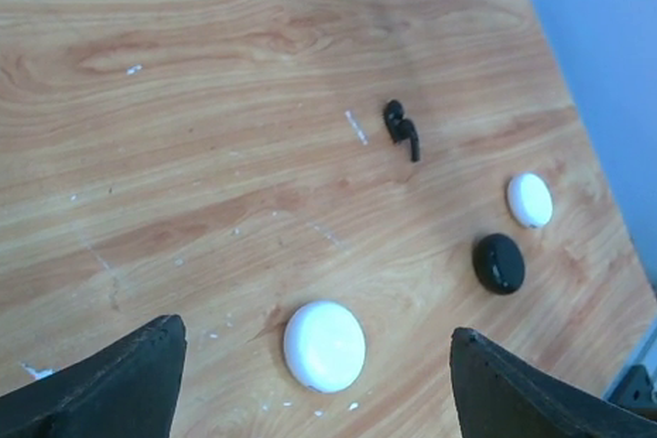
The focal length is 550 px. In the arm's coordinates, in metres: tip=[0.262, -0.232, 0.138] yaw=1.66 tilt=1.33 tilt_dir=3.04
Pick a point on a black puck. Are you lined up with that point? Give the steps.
Black puck: pixel (499, 264)
Spot straight below the gripper: (140, 392)
Offset right in the picture ≈ 0.253 m
Offset up in the picture ≈ 0.123 m
Picture right, in the arm's axes = (cos(yaw), sin(yaw)) = (cos(1.66), sin(1.66)) = (-0.089, 0.996)
Picture up, in the arm's axes = (-sin(yaw), cos(yaw)) = (-0.996, -0.089)
Move = offset right * picture right + offset up * picture up = 0.253 * (-0.089, 0.996) + 0.123 * (-0.996, -0.089) = (-0.145, 0.241) m
Goal = tip + move = (0.262, -0.232) + (-0.145, 0.241) = (0.117, 0.009) m
Distance to move = sqrt((-0.145)^2 + 0.241^2) = 0.281 m
Lined up (within 0.02 m)? 0.281 >= 0.02, so no
